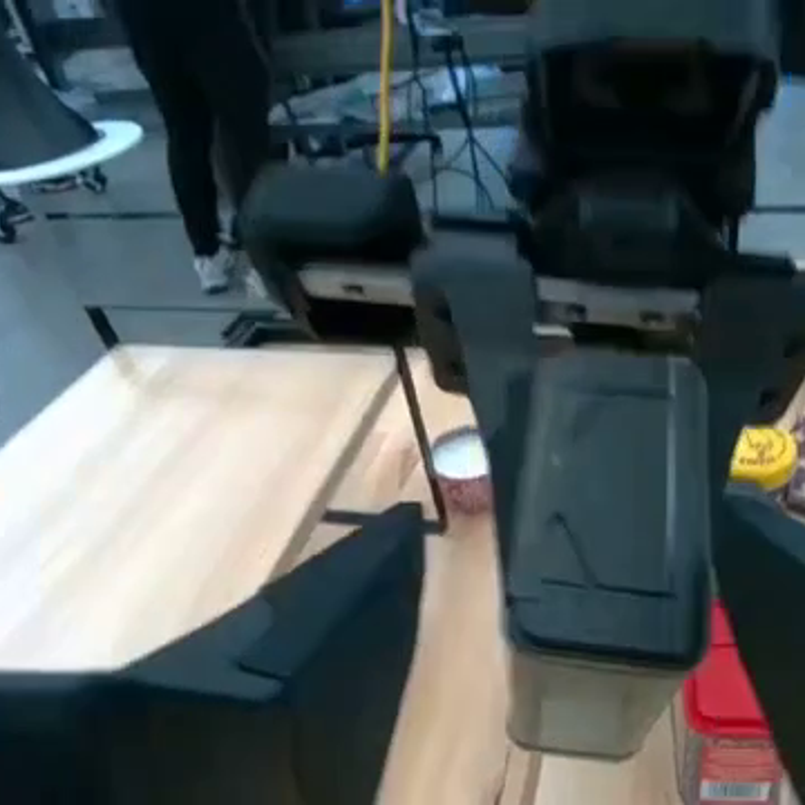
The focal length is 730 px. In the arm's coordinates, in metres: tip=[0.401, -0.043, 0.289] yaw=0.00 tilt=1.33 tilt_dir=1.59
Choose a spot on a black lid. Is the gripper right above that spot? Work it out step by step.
Black lid: pixel (607, 584)
Where the gripper would land: (578, 545)
Offset right in the image ≈ 0.004 m
Offset up in the image ≈ -0.006 m
Image right, in the arm's axes = (cos(yaw), sin(yaw)) = (cos(0.00), sin(0.00)) = (1.000, 0.000)
Image up, in the arm's axes = (-sin(yaw), cos(yaw)) = (0.000, 1.000)
Move = offset right × image right + offset up × image up = 0.004 × (1.000, 0.000) + (-0.006) × (0.000, 1.000) = (0.004, -0.006) m
New position = tip + move = (0.401, -0.043) + (0.004, -0.006) = (0.405, -0.049) m
Length of the move = √(0.004² + (-0.006)²) = 0.007 m
Lined up (within 0.02 m)? 0.007 < 0.02, so yes
